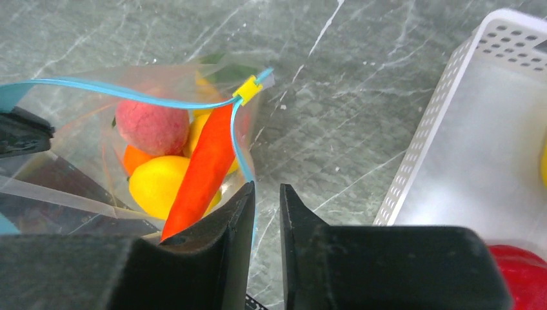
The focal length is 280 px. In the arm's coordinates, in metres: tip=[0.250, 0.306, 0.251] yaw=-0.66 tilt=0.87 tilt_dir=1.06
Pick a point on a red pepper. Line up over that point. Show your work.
Red pepper: pixel (523, 267)
Spot straight below the gripper: (306, 164)
Error right in the image ≈ 0.236 m
Error up in the image ≈ -0.105 m
Image right, in the arm's axes = (cos(yaw), sin(yaw)) = (cos(-0.66), sin(-0.66)) = (0.790, -0.613)
Image up, in the arm's axes = (-sin(yaw), cos(yaw)) = (0.613, 0.790)
Move = error right × image right + error up × image up = 0.236 × (0.790, -0.613) + (-0.105) × (0.613, 0.790) = (0.122, -0.228) m
New position = tip + move = (0.250, 0.306) + (0.122, -0.228) = (0.372, 0.078) m
Length of the move = √(0.122² + (-0.228)²) = 0.259 m
Lined up already (within 0.02 m)? 0.259 ≥ 0.02, so no
